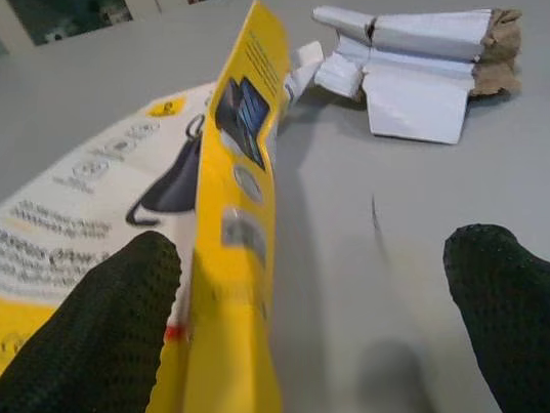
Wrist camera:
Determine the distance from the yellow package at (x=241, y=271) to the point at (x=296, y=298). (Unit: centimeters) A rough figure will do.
~4 cm.
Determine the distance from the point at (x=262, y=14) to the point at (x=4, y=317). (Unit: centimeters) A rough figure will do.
~16 cm.
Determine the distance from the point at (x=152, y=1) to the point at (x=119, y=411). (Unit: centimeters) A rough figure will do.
~92 cm.
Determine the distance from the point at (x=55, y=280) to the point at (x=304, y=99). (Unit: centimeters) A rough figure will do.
~17 cm.
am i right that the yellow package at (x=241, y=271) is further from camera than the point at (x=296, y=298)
No.
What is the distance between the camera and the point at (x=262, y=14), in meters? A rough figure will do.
~0.20 m.
